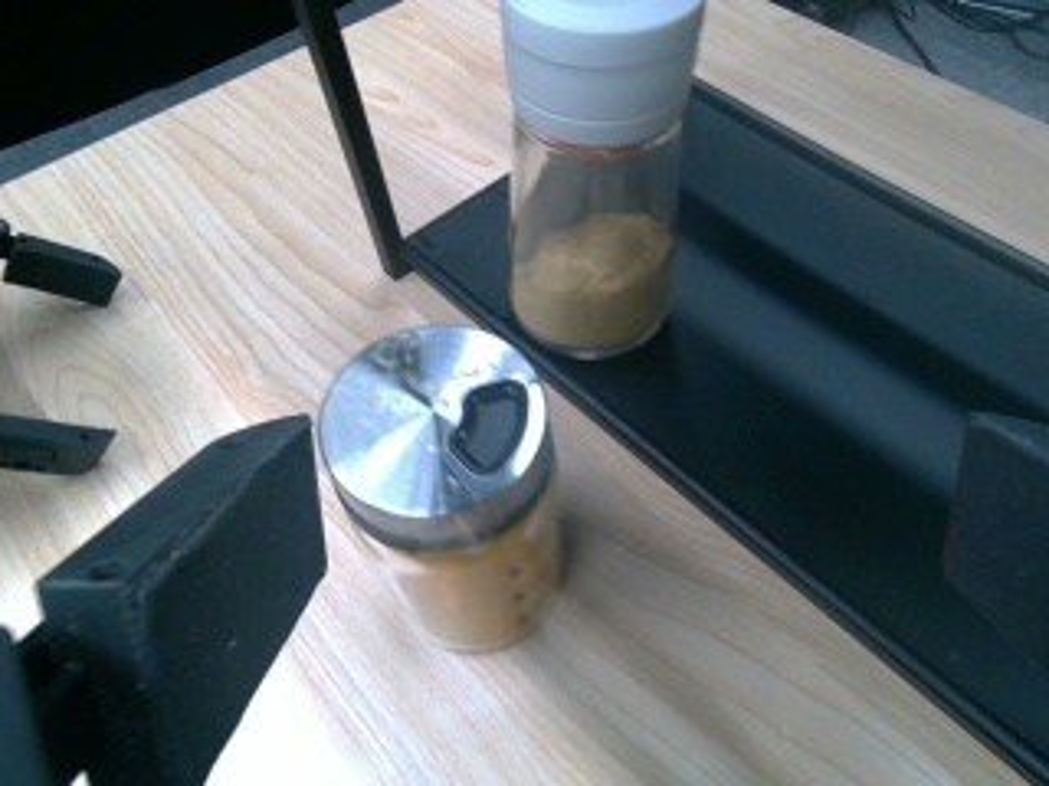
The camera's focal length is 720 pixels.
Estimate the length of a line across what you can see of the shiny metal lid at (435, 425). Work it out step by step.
Real size ≈ 5.2 cm
Endpoints: (435, 329), (435, 548)
Apparent size = 548 - 329 = 219 px
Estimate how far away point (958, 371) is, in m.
0.28
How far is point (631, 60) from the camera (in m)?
0.18
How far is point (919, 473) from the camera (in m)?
0.26
